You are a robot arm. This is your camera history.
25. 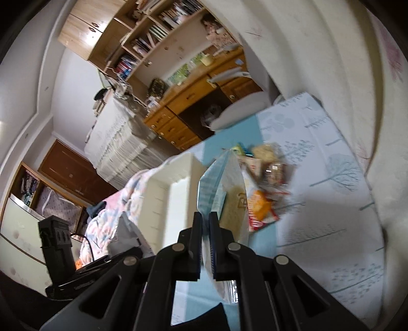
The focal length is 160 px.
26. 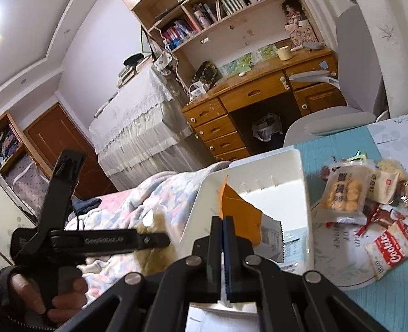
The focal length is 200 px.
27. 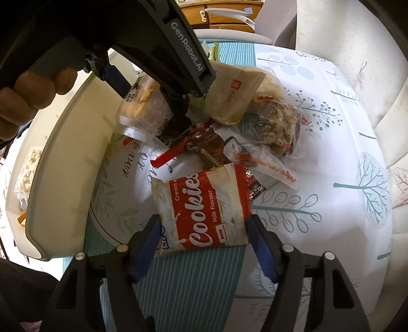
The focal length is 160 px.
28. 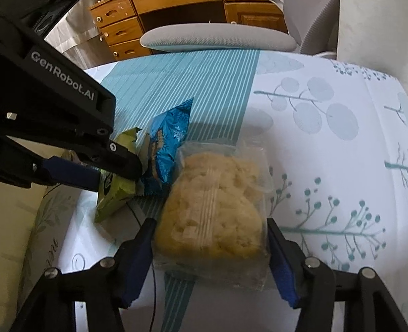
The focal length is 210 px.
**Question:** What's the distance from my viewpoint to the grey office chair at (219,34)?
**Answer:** The depth is 24 cm.

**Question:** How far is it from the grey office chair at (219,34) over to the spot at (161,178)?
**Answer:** Straight line: 23 cm.

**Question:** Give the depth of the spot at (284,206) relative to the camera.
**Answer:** 13 cm, roughly.

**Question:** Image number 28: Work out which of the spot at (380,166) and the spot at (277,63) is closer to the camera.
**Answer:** The spot at (380,166), I think.

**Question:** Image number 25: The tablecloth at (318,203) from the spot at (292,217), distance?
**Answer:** Somewhere around 6 cm.

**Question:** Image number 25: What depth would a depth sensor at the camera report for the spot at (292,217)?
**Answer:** It's roughly 27 cm from the lens.

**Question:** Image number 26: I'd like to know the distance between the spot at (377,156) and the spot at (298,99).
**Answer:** Looks like 93 cm.

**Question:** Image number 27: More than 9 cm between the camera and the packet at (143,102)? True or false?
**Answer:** True.

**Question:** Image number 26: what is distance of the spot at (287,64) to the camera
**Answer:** It's roughly 99 cm from the lens.

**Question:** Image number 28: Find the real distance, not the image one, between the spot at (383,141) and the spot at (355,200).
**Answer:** Looks like 7 cm.

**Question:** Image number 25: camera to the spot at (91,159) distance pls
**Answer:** About 219 cm.

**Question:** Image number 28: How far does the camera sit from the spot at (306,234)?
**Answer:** About 12 cm from the camera.

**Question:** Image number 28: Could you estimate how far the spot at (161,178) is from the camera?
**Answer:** Estimated at 13 cm.

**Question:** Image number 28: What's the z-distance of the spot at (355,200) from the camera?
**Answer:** 12 cm from the camera.

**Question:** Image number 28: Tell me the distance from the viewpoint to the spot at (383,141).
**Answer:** 13 cm.

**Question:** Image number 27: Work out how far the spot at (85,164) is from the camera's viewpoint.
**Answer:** Depth: 14 cm.

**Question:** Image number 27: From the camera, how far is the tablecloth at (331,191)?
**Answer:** It's 12 cm away.

